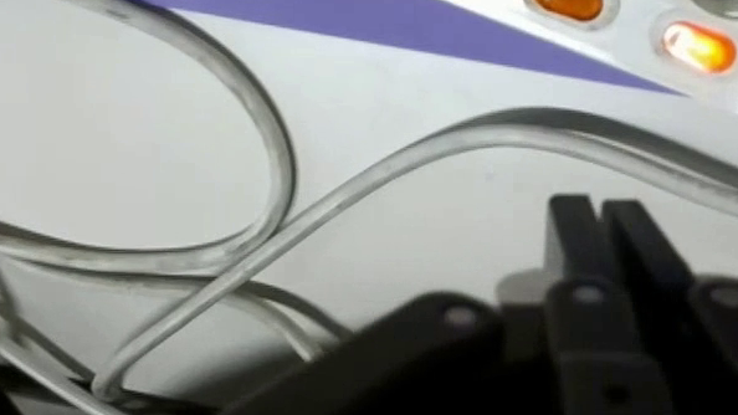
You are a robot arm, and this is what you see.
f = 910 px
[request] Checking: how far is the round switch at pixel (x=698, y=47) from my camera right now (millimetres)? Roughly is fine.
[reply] 264
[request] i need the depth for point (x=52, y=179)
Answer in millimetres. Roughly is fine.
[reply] 425
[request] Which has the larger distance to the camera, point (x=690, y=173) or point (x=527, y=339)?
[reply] point (x=690, y=173)
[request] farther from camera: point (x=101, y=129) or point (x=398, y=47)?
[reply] point (x=101, y=129)
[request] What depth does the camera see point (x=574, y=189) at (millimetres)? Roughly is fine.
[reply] 341
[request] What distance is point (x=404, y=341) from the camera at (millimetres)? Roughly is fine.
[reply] 116
